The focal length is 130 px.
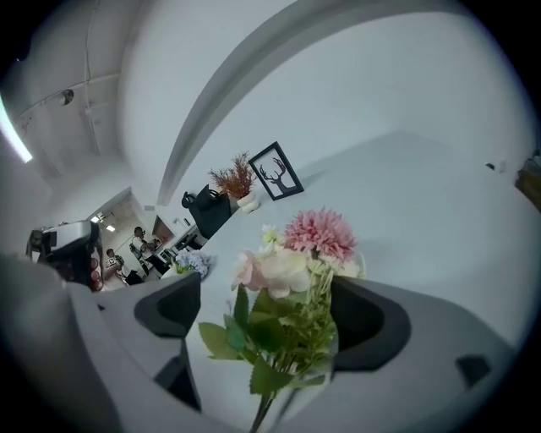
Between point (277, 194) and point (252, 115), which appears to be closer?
point (277, 194)

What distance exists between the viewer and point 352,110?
1.433ft

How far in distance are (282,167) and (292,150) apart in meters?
0.335

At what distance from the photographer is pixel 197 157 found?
41.52 inches

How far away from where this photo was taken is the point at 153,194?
1793 mm

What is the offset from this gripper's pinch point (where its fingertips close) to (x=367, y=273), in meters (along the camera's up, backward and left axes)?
(-0.019, -0.020, -0.133)

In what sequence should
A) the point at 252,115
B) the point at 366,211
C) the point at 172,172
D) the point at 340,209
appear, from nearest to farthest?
1. the point at 366,211
2. the point at 340,209
3. the point at 252,115
4. the point at 172,172

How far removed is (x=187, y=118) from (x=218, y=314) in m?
1.077

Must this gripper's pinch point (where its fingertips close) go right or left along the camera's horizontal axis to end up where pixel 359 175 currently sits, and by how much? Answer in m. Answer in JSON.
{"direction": "right", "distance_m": 0.281}

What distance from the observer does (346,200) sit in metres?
0.270

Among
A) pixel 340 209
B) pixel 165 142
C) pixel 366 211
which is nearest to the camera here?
pixel 366 211

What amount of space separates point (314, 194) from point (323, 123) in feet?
1.488

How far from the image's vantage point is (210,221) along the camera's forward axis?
1113 mm

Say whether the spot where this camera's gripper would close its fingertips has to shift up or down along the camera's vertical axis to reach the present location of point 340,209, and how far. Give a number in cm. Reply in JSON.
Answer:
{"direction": "up", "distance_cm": 6.7}

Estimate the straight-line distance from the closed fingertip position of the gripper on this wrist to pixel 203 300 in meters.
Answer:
0.257

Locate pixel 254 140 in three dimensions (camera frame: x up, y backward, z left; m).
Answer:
(0.480, -0.746, 0.069)

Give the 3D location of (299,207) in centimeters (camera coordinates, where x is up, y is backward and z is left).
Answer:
(2.5, -37.8, -10.3)

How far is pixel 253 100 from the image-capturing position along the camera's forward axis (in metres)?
0.590

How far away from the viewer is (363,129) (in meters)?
0.466

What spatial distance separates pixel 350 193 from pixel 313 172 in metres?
0.312

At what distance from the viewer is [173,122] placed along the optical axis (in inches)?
28.31

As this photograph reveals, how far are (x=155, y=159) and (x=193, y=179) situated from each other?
0.560 metres

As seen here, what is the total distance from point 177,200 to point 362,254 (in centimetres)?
225.1

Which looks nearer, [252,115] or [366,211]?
[366,211]

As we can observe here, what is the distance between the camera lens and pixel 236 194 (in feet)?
1.962

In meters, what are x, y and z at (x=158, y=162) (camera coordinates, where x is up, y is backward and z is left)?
(0.604, -1.139, 1.218)

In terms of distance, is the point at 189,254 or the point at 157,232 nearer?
the point at 189,254
